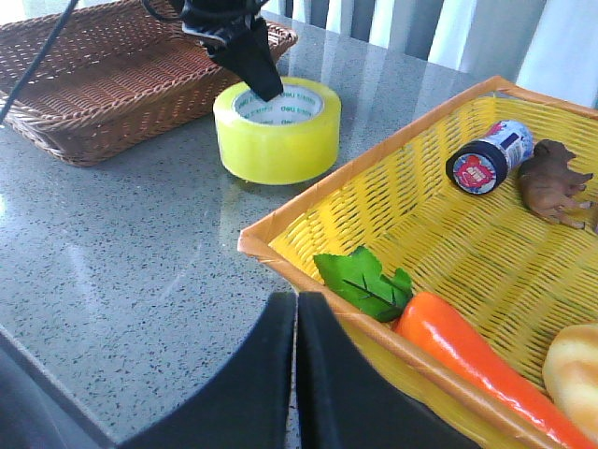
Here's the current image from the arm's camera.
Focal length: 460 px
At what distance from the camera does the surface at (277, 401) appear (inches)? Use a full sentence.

In camera coordinates, the surface at (277, 401) has a depth of 2.6 inches.

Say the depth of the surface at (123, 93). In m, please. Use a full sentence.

The surface at (123, 93) is at a depth of 0.548 meters.

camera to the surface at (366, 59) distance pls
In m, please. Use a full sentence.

From the viewpoint of this photo, the surface at (366, 59) is 0.715 meters away.

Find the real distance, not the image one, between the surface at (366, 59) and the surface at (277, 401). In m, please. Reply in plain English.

Straight-line distance, the surface at (366, 59) to the surface at (277, 401): 0.709 meters.

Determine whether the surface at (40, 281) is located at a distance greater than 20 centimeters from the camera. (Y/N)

Y

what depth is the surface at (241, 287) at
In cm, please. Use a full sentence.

The surface at (241, 287) lies at roughly 34.3 centimeters from the camera.

